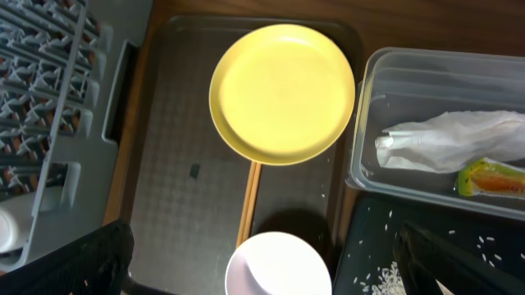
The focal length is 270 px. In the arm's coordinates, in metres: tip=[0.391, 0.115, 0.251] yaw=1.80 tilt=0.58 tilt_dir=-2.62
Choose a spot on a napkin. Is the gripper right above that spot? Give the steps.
Napkin: at (451, 139)
Spot straight below the gripper: (298, 197)
Error right in the picture ≈ 0.173 m
Error up in the picture ≈ 0.067 m
Picture right, in the arm's axes = (cos(yaw), sin(yaw)) = (cos(1.80), sin(1.80)) = (-0.227, 0.974)
Picture up, in the arm's axes = (-sin(yaw), cos(yaw)) = (-0.974, -0.227)
Move = error right · picture right + error up · picture up = 0.173 · (-0.227, 0.974) + 0.067 · (-0.974, -0.227) = (-0.105, 0.153) m
Target = tip + move = (0.391, 0.115) + (-0.105, 0.153) = (0.286, 0.268) m
Length of the move = √((-0.105)² + 0.153²) = 0.186 m
Lined up (within 0.02 m)? 0.186 ≥ 0.02, so no
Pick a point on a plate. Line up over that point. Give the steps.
Plate: at (280, 92)
Spot straight below the gripper: (298, 197)
Error right in the picture ≈ -0.021 m
Error up in the picture ≈ 0.140 m
Picture right, in the arm's axes = (cos(yaw), sin(yaw)) = (cos(1.80), sin(1.80)) = (-0.227, 0.974)
Picture up, in the arm's axes = (-sin(yaw), cos(yaw)) = (-0.974, -0.227)
Move = error right · picture right + error up · picture up = -0.021 · (-0.227, 0.974) + 0.140 · (-0.974, -0.227) = (-0.132, -0.052) m
Target = tip + move = (0.391, 0.115) + (-0.132, -0.052) = (0.259, 0.063) m
Length of the move = √((-0.132)² + (-0.052)²) = 0.142 m
Already lined up (within 0.02 m)? 0.142 ≥ 0.02, so no
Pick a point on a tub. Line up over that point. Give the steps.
Tub: at (365, 123)
Spot straight below the gripper: (298, 197)
Error right in the picture ≈ 0.073 m
Error up in the picture ≈ 0.079 m
Picture right, in the arm's axes = (cos(yaw), sin(yaw)) = (cos(1.80), sin(1.80)) = (-0.227, 0.974)
Picture up, in the arm's axes = (-sin(yaw), cos(yaw)) = (-0.974, -0.227)
Move = error right · picture right + error up · picture up = 0.073 · (-0.227, 0.974) + 0.079 · (-0.974, -0.227) = (-0.094, 0.053) m
Target = tip + move = (0.391, 0.115) + (-0.094, 0.053) = (0.297, 0.168) m
Length of the move = √((-0.094)² + 0.053²) = 0.108 m
Already lined up (within 0.02 m)? 0.108 ≥ 0.02, so no
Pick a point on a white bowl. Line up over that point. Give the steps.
White bowl: at (279, 266)
Spot straight below the gripper: (298, 197)
Error right in the picture ≈ -0.024 m
Error up in the picture ≈ -0.087 m
Picture right, in the arm's axes = (cos(yaw), sin(yaw)) = (cos(1.80), sin(1.80)) = (-0.227, 0.974)
Picture up, in the arm's axes = (-sin(yaw), cos(yaw)) = (-0.974, -0.227)
Move = error right · picture right + error up · picture up = -0.024 · (-0.227, 0.974) + (-0.087) · (-0.974, -0.227) = (0.090, -0.004) m
Target = tip + move = (0.391, 0.115) + (0.090, -0.004) = (0.481, 0.111) m
Length of the move = √(0.090² + (-0.004)²) = 0.090 m
Already lined up (within 0.02 m)? 0.090 ≥ 0.02, so no
